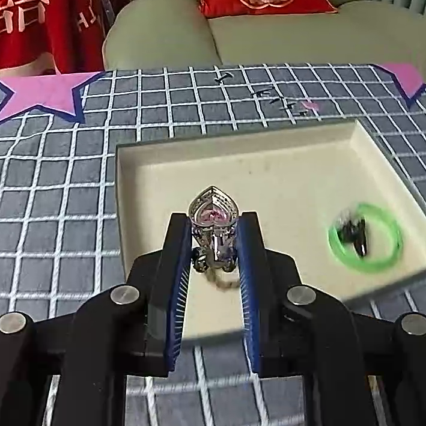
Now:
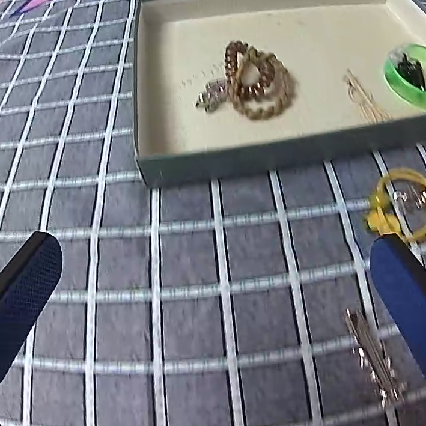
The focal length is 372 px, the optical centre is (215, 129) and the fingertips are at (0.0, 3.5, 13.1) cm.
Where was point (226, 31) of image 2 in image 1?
[199, 176]
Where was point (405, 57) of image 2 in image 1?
[351, 220]
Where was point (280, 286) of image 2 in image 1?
out of view
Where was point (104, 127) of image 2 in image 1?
[92, 287]
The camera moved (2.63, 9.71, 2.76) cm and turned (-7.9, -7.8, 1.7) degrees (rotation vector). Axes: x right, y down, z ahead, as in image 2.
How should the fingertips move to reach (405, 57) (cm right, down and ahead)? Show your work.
In image 1: (351, 220)
Lens distortion: too large to triangulate
Estimated depth ≈ 28.5 cm
Right of the camera ≈ 16.4 cm
Down from the camera ≈ -6.1 cm
Offset = (right, down, depth) − fingertips = (16.4, -6.1, 28.5) − (0.0, 3.5, 13.1) = (16.4, -9.6, 15.4) cm
Between the fingers? no
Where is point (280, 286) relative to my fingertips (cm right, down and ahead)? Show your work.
In image 1: out of view, so can't triangulate
Estimated depth ≈ 19.2 cm
Right of the camera ≈ 3.6 cm
Down from the camera ≈ 8.8 cm
Offset = (right, down, depth) − fingertips = (3.6, 8.8, 19.2) − (0.0, 3.5, 13.1) = (3.6, 5.3, 6.1) cm
Between the fingers? no
